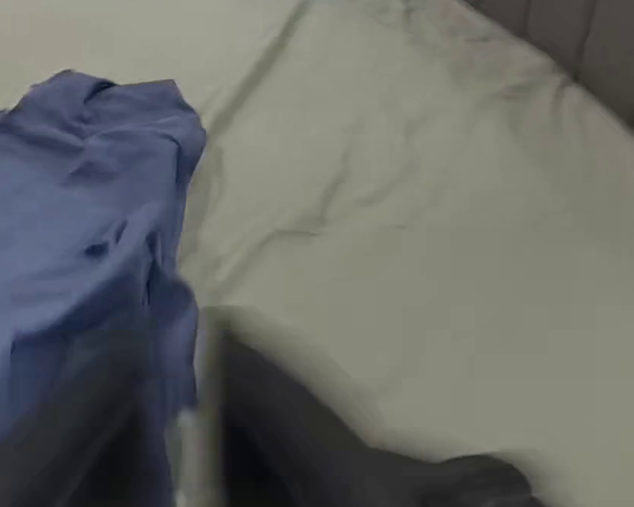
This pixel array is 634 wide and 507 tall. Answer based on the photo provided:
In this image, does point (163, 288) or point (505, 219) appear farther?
point (505, 219)

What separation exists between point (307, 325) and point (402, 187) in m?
0.179

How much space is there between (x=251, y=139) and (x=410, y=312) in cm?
22.9

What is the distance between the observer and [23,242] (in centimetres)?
26.3

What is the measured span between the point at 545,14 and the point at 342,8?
0.414 meters

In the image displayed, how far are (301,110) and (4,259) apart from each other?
1.137ft

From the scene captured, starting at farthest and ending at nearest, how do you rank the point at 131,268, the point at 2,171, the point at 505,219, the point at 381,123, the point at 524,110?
the point at 524,110
the point at 381,123
the point at 505,219
the point at 2,171
the point at 131,268

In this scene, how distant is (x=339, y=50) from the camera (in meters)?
0.613

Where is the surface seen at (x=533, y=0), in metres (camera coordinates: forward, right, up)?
(0.718, 0.470, 0.447)

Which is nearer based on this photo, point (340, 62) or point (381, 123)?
point (381, 123)

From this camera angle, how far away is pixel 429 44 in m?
0.687

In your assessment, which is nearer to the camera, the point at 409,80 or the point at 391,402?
the point at 391,402

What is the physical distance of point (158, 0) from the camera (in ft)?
2.311

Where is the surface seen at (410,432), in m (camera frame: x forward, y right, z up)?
(0.259, 0.061, -0.110)

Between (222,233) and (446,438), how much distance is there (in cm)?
21.7

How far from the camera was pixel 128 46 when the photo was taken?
0.537 m

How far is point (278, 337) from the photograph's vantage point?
0.935 ft

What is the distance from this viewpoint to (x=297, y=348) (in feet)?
0.929

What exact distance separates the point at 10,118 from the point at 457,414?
1.504ft

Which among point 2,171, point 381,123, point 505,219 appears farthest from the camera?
point 381,123

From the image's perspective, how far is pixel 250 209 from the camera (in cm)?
35.6

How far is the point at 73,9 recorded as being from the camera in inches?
24.84

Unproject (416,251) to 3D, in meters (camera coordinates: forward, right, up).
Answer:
(0.361, 0.082, -0.001)
